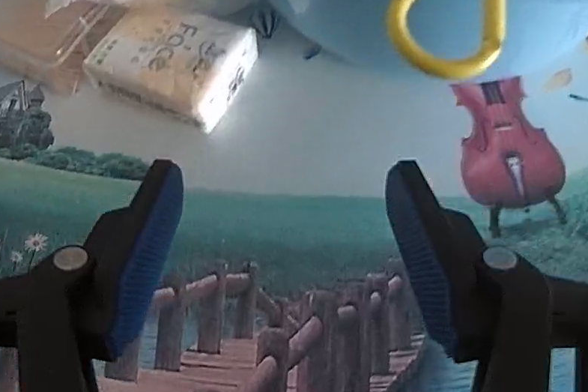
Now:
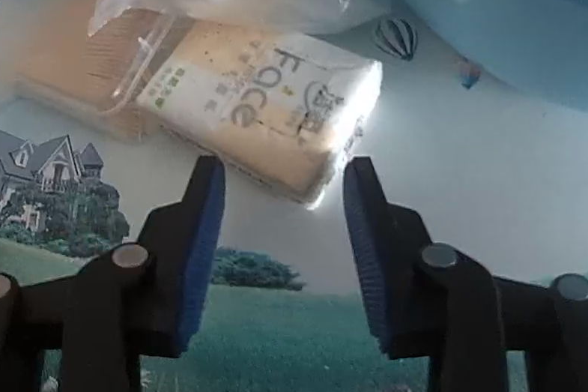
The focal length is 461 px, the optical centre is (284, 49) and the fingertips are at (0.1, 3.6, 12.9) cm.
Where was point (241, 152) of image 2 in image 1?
[154, 85]
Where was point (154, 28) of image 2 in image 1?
[93, 11]
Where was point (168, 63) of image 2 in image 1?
[107, 36]
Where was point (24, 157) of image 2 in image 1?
out of view
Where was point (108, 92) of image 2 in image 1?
[54, 51]
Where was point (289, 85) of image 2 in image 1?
[188, 44]
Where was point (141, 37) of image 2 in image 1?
[81, 17]
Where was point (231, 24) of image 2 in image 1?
[149, 8]
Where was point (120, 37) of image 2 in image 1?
[68, 14]
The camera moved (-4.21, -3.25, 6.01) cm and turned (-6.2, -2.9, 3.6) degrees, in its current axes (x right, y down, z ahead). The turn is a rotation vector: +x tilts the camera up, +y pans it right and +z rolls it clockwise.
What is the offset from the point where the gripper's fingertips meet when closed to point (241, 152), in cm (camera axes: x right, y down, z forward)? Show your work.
In image 1: (154, 85)
Lens distortion: small
Corrected for the turn = (154, 85) rotated by (6.2, 2.9, -3.6) degrees = (180, 42)
Shift in y = 42 - 152 = -110 px
Pixels from centre = 42 - 49 = -7 px
Depth = (focal length * move down - pixels from centre * move ahead) / shift = (461 * (-3.25) - (-7) * 6.01) / (-110) = (-1498.25 - (-42.07)) / (-110) = -1456.18 / (-110) = 13.2 cm
Right of the camera = (x - centre x) * depth / focal length = (241 - 284) * 13.2 / 461 = -1.2 cm
Down from the camera = (y - centre y) * depth / focal length = (152 - 49) * 13.2 / 461 = 2.9 cm
Offset = (right, down, depth) - fingertips = (-1.2, 2.9, 13.2) - (0.1, 3.6, 12.9) = (-1.3, -0.7, 0.3) cm
Between the fingers? maybe
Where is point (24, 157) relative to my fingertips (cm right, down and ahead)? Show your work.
In image 1: out of view, so can't triangulate
Depth: about 16.1 cm
Right of the camera: about -10.5 cm
Down from the camera: about 4.4 cm
Offset = (right, down, depth) - fingertips = (-10.5, 4.4, 16.1) - (0.1, 3.6, 12.9) = (-10.6, 0.8, 3.2) cm
Between the fingers? no
